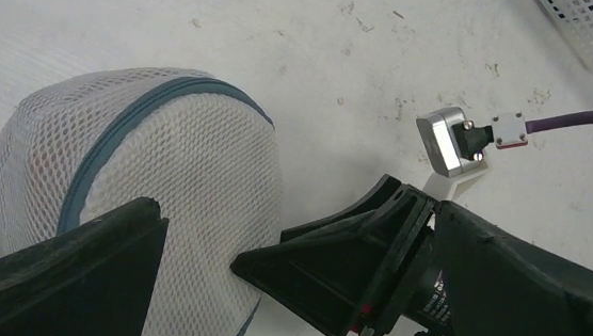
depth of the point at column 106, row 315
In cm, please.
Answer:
11.1cm
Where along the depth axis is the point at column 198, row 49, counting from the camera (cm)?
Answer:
36.3cm
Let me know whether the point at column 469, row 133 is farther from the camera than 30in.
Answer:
Nope
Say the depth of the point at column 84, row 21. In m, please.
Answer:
0.335m
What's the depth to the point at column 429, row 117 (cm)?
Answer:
28.6cm
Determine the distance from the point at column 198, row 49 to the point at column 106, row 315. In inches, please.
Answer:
11.2in
